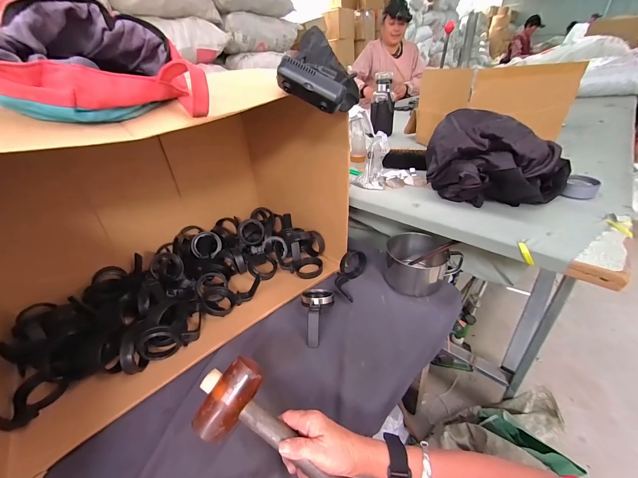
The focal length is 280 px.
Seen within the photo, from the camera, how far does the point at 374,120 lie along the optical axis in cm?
105.9

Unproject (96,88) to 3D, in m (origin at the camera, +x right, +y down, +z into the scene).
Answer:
(-0.252, -0.171, 0.315)

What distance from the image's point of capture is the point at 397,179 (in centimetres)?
71.8

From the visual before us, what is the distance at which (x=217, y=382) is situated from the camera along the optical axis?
38.6 cm

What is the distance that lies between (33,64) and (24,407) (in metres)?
0.52

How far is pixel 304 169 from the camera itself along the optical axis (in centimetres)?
67.7

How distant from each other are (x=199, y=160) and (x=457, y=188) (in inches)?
25.19

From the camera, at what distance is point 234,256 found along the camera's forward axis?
0.68 meters

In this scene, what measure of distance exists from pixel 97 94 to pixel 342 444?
0.51 metres

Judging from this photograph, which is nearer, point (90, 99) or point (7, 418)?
point (90, 99)

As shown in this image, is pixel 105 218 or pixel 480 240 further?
pixel 105 218

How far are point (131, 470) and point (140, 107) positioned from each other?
0.51 m

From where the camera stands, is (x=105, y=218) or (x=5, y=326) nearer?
(x=5, y=326)

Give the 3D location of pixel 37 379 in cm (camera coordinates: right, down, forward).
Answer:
(-49.8, 25.0, 49.2)

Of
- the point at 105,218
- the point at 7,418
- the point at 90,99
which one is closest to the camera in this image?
the point at 90,99

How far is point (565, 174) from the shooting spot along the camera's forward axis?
555 mm

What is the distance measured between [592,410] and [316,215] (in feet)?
3.41

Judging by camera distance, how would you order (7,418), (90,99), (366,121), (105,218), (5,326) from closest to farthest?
(90,99), (7,418), (5,326), (105,218), (366,121)

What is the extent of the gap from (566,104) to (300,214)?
771 mm

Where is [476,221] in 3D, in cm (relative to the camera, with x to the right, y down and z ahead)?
(31.6, -3.5, 55.7)

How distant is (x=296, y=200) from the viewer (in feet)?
2.49

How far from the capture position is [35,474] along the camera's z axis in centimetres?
39.3

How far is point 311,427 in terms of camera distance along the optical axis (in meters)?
0.36
